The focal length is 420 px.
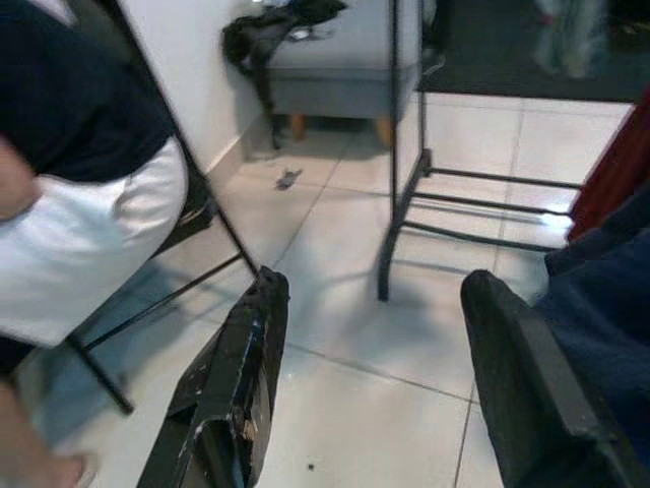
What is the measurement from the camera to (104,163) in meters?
0.586

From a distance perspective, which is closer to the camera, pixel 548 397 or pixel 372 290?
pixel 548 397

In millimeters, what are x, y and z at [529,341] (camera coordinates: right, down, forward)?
(35, 17, 72)

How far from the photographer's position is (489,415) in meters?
0.087

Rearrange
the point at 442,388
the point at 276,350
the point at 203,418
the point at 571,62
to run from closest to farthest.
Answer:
1. the point at 203,418
2. the point at 276,350
3. the point at 571,62
4. the point at 442,388

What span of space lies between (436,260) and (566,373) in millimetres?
954

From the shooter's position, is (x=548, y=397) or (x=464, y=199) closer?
(x=548, y=397)

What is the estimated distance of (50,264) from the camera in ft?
1.857

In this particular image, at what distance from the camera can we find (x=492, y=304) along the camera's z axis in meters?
0.086

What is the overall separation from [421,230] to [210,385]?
0.962 metres

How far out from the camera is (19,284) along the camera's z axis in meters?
0.554

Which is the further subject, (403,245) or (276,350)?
(403,245)

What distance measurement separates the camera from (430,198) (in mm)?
1083

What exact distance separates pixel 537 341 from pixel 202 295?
3.383 ft

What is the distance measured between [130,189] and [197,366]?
61.8 cm

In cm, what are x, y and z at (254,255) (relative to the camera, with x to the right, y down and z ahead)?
(-19.5, 3.2, 108.9)

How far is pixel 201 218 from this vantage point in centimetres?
76.7

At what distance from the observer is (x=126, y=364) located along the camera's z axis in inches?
36.34

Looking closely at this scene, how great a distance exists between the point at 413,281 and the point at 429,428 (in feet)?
1.089

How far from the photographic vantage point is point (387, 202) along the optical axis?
1.154 meters

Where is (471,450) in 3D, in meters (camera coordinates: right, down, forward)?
(0.247, 0.358, 0.708)

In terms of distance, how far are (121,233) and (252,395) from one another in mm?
620

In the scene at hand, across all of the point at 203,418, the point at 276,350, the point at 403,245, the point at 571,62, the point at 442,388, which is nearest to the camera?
the point at 203,418
